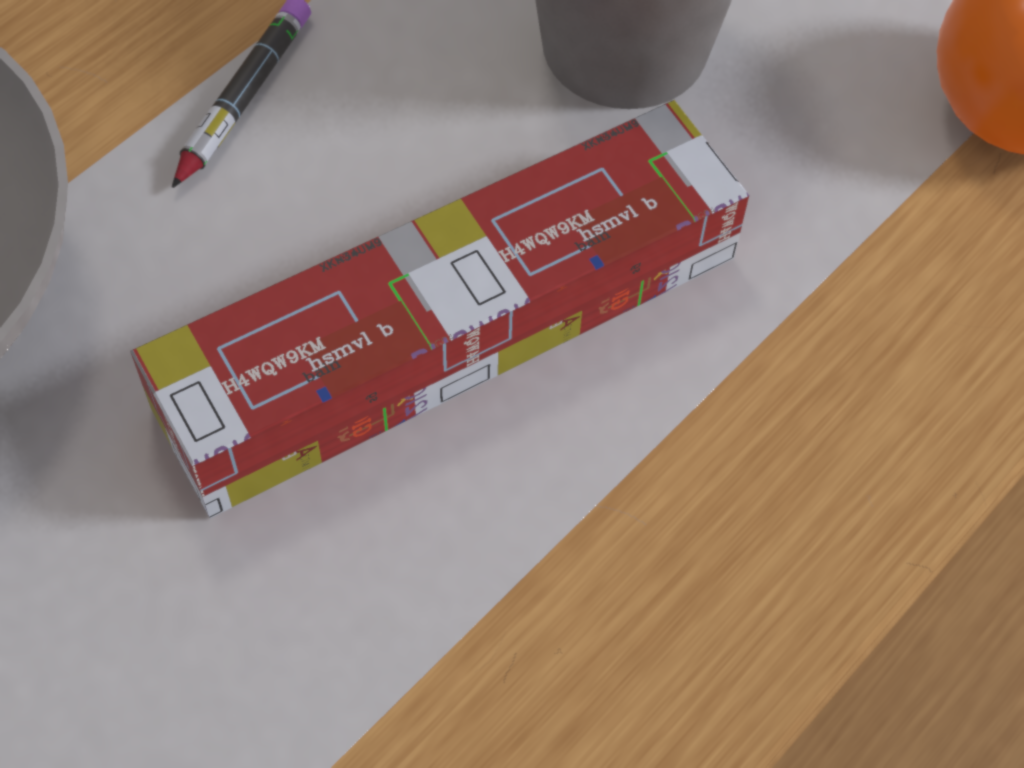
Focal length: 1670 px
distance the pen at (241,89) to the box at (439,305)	5 inches
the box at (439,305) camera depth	21 inches
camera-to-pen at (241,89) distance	24 inches
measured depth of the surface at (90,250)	23 inches
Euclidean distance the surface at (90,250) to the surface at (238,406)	4 inches
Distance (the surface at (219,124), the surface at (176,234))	2 inches
